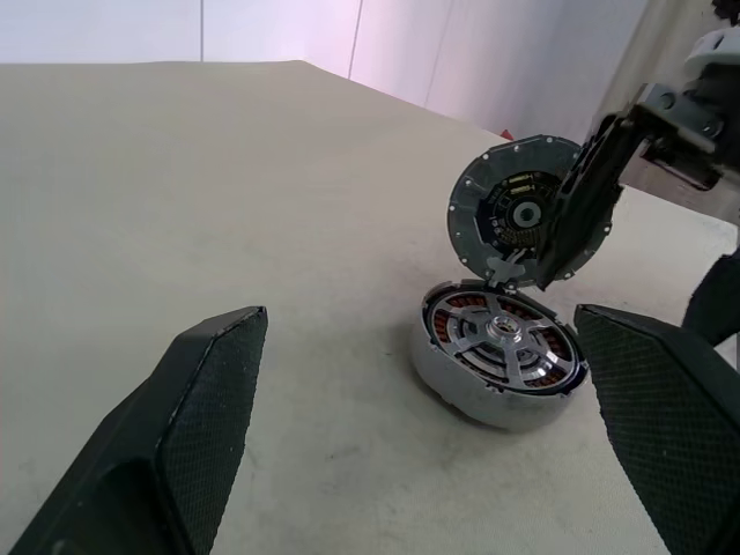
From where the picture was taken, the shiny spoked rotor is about 247 millimeters away.
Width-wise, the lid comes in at 51 millimeters.
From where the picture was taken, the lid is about 254 millimeters away.
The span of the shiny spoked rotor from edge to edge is 81 millimeters.
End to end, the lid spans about 83 millimeters.
